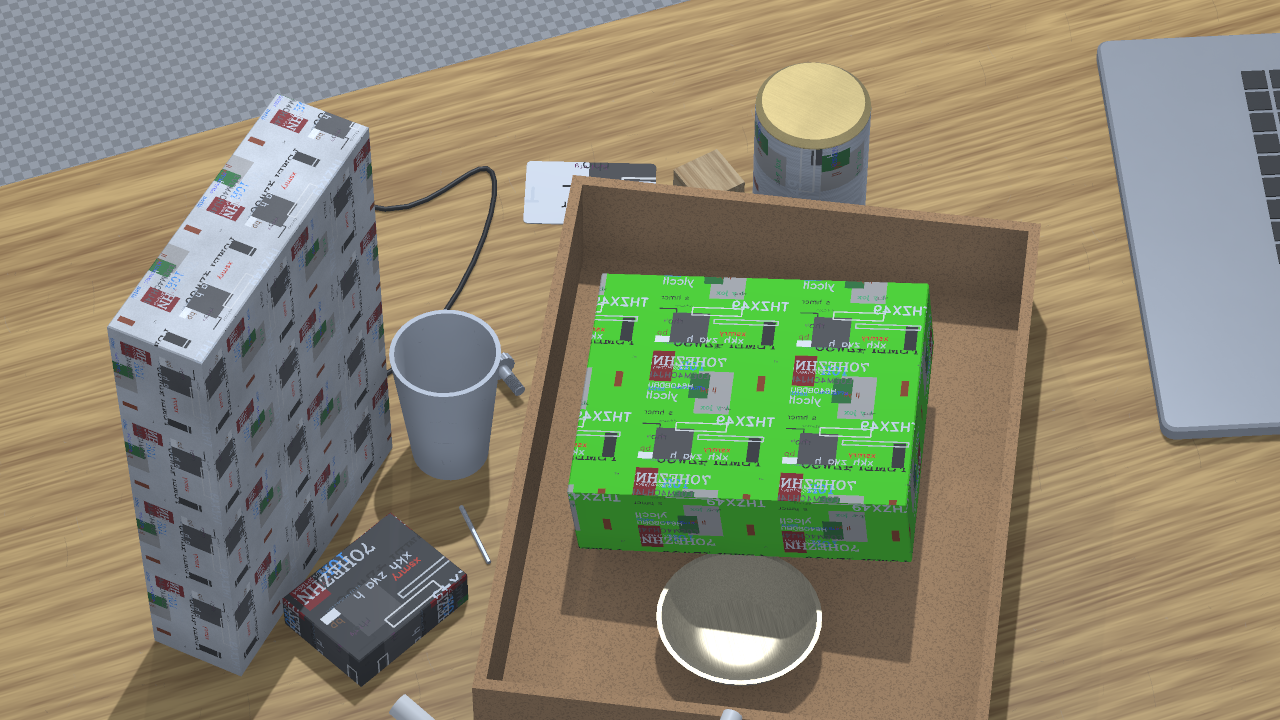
I'd like the distance from the camera to the cup at (447, 390).
[a] 1.31 metres
[b] 0.63 metres
[c] 0.30 metres
[d] 2.74 metres
=> d
Work out how far the box at (753, 417) is from the camera's viewpoint.
[a] 2.64 metres
[b] 4.47 metres
[c] 0.92 metres
[d] 1.56 metres
=> a
Need depth of the point at (592, 509) from the camera.
[a] 2.64 metres
[b] 1.18 metres
[c] 1.76 metres
[d] 0.79 metres
=> a
distance from camera to the point at (732, 381)?
[a] 0.88 metres
[b] 1.53 metres
[c] 2.66 metres
[d] 4.64 metres
=> c
I want to know how far the point at (747, 388) is from the camera.
[a] 0.61 metres
[b] 1.27 metres
[c] 2.66 metres
=> c
Compute the norm of the vector from the cup at (447, 390) to the box at (753, 417).
[a] 0.12 metres
[b] 0.67 metres
[c] 0.21 metres
[d] 0.38 metres
=> c
How far is the point at (943, 75) beyond the point at (311, 149) as seen from the camera?
[a] 0.45 metres
[b] 0.89 metres
=> a
Estimate how far the point at (592, 509) lies from the point at (747, 388) in the physical scene.
[a] 0.08 metres
[b] 0.05 metres
[c] 0.12 metres
[d] 0.03 metres
=> c
